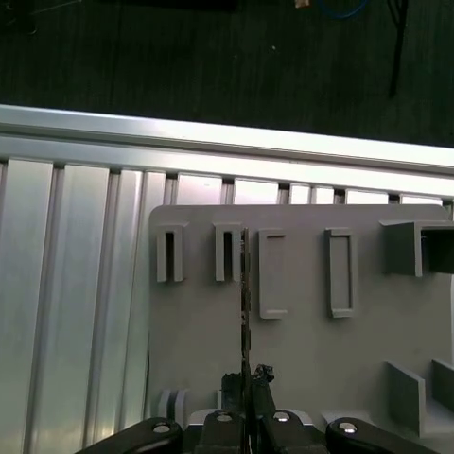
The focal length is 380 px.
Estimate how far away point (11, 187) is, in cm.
25.8
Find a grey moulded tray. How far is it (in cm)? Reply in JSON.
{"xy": [350, 290], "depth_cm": 24.5}
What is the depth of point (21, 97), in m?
1.076
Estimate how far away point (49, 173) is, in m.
0.259
